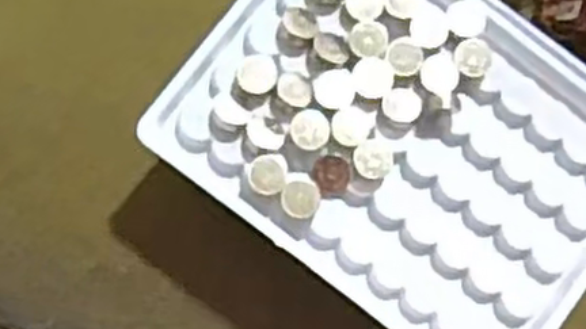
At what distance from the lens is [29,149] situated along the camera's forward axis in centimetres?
30.6

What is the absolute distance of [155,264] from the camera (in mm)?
305

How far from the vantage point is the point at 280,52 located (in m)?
0.281

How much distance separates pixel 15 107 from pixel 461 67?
0.460ft

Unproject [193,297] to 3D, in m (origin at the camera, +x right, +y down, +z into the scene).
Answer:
(-0.032, 0.042, 0.305)

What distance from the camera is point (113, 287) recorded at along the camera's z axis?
0.302 meters

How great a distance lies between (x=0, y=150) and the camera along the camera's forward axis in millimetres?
305

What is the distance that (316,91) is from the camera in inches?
10.91

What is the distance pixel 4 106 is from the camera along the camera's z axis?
308 millimetres

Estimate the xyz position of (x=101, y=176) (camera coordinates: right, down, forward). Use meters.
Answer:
(-0.061, 0.004, 0.306)

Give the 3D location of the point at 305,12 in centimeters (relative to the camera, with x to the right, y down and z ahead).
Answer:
(0.4, -4.4, 28.4)

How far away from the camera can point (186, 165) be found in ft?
0.904

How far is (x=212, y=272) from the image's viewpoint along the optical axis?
0.305 m

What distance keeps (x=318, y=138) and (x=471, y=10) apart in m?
0.060

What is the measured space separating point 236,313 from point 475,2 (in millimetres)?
121

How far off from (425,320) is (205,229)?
0.251 feet

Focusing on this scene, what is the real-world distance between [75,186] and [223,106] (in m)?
0.060

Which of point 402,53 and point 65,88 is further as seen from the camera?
point 65,88

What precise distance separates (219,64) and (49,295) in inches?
3.52
